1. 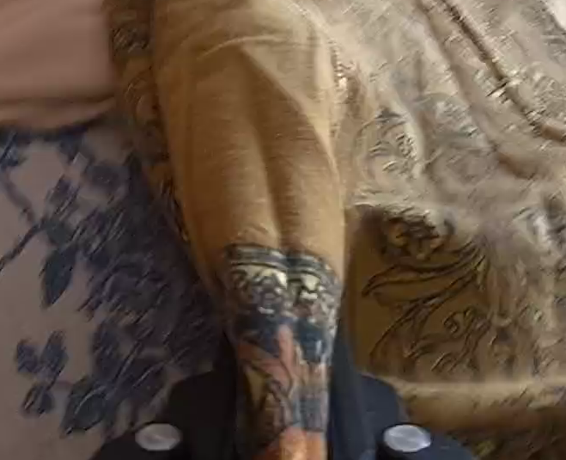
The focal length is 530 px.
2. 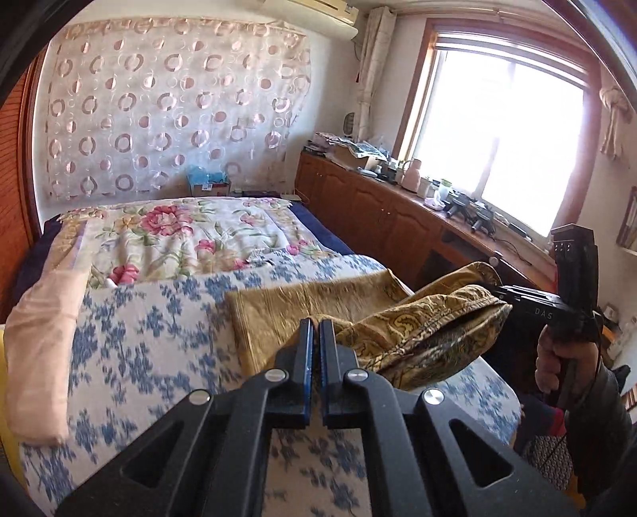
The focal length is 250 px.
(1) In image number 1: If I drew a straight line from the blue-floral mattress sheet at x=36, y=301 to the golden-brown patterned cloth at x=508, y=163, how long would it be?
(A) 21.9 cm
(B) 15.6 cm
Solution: (B)
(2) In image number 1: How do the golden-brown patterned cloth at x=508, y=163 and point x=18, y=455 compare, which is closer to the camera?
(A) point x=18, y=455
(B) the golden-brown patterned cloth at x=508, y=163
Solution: (A)
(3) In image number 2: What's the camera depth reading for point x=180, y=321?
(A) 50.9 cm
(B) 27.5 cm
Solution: (B)
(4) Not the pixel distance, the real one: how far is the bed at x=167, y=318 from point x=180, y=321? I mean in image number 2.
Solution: 1.9 cm.
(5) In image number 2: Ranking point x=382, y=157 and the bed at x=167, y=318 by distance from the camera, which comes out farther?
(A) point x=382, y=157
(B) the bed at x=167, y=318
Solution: (A)
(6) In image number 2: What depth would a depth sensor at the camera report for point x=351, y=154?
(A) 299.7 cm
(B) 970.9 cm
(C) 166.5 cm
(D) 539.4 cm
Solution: (C)
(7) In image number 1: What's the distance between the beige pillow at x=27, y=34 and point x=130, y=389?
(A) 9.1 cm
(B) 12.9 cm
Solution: (B)
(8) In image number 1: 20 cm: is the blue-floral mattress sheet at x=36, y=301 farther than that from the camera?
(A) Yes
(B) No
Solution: (B)
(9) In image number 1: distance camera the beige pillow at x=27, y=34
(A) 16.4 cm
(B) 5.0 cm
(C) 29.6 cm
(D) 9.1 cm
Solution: (A)
